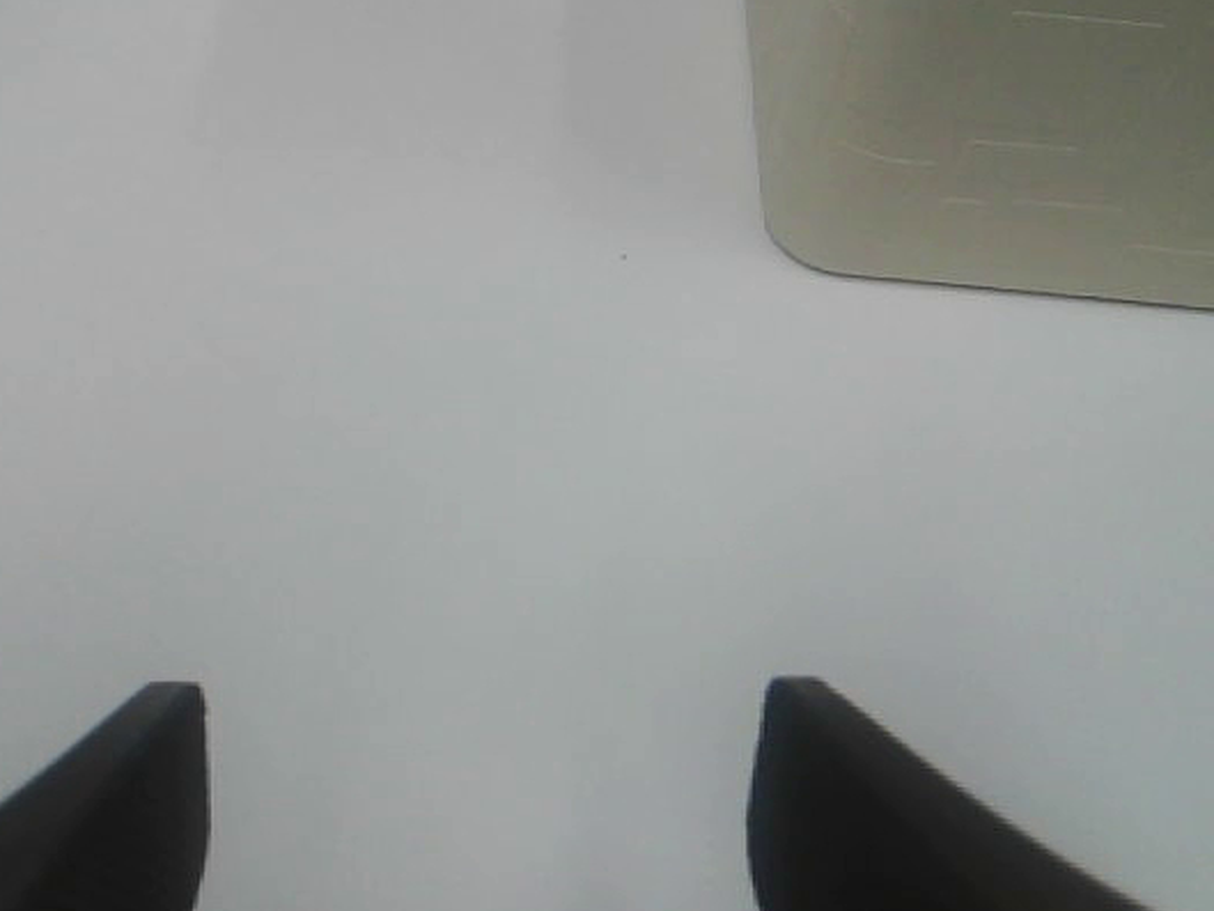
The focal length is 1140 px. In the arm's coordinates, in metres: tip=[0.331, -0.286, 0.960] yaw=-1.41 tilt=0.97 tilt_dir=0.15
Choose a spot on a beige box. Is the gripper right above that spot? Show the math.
Beige box: at (985, 115)
Going straight down, the gripper lands: below the image
Gap right in the image ≈ 0.174 m
Gap up in the image ≈ 0.269 m
Image right, in the arm's axes = (cos(yaw), sin(yaw)) = (cos(-1.41), sin(-1.41)) = (0.160, -0.987)
Image up, in the arm's axes = (-sin(yaw), cos(yaw)) = (0.987, 0.160)
Move = gap right × image right + gap up × image up = 0.174 × (0.160, -0.987) + 0.269 × (0.987, 0.160) = (0.293, -0.129) m
Target = tip + move = (0.331, -0.286) + (0.293, -0.129) = (0.624, -0.415) m
Distance to move = √(0.293² + (-0.129)²) = 0.320 m
Lined up (within 0.02 m)? 0.320 ≥ 0.02, so no
